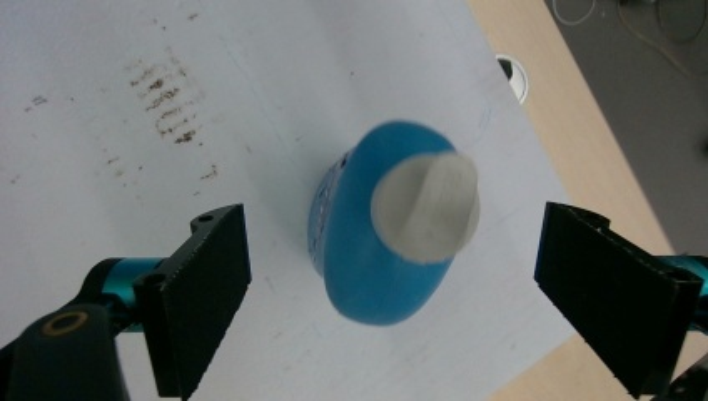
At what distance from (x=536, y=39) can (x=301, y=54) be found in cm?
23.2

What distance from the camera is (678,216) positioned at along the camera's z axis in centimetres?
111.1

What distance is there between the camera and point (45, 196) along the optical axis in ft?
0.850

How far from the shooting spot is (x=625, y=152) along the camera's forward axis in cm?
108.5

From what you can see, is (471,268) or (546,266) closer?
(546,266)

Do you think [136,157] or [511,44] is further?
[511,44]

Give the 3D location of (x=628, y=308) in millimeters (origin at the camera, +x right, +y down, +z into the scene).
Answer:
(55, 21, 72)

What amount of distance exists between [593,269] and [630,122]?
130.7 centimetres

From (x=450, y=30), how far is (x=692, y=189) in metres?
1.267

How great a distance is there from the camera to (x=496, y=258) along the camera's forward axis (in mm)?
318

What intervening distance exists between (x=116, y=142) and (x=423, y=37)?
26.1cm

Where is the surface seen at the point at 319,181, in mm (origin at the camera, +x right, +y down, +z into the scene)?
(-26, -16, 293)

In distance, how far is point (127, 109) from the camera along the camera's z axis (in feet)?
0.889

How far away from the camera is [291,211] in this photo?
289 millimetres

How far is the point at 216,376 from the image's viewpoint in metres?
0.274

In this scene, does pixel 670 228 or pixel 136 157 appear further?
pixel 670 228

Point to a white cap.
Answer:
(426, 208)

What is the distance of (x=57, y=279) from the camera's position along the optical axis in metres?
0.258
